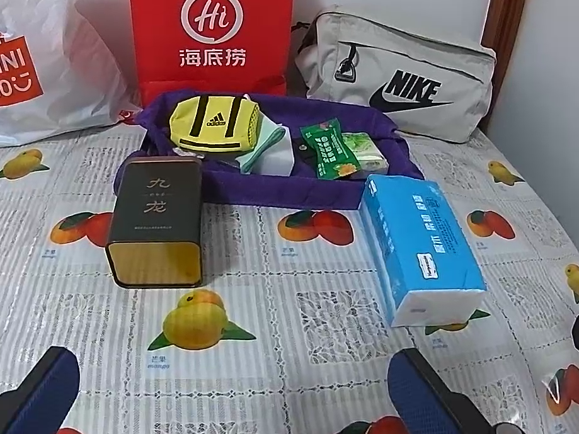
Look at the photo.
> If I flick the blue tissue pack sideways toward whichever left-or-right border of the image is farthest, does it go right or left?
Left.
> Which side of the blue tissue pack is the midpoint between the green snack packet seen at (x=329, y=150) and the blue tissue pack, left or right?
Left.
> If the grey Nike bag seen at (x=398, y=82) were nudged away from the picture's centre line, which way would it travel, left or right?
Right.
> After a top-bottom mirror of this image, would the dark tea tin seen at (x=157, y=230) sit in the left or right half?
Left.
